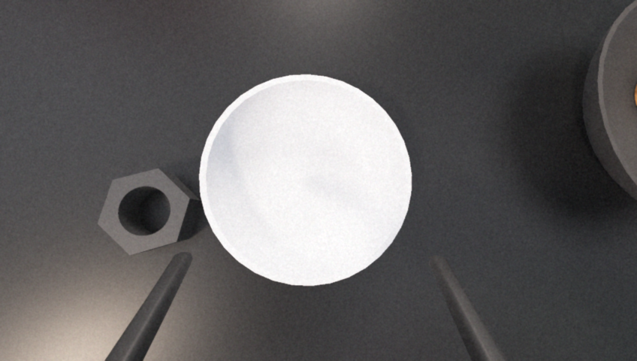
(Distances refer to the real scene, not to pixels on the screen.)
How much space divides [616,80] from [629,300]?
15.0cm

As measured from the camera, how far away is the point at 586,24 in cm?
21.6

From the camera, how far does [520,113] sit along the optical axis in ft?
0.657

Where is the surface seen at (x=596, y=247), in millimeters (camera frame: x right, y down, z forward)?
(184, 44, 194)

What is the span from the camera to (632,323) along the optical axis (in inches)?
7.47

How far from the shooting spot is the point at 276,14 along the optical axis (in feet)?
0.621

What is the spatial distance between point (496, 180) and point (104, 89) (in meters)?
0.248

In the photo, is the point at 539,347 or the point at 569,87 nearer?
the point at 539,347

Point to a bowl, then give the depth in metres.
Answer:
[305,180], 0.174 metres

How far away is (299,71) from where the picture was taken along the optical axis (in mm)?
186

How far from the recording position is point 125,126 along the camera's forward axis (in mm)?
170

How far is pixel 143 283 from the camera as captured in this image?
161 mm

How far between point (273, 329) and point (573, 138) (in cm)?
23.4

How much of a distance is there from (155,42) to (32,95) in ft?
0.241

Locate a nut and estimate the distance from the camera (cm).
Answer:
[128, 204], 15.4 cm

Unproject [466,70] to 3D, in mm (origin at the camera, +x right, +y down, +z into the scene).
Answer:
(100, -75, 200)

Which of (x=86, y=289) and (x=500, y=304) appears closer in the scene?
(x=86, y=289)

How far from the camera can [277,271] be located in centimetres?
14.5
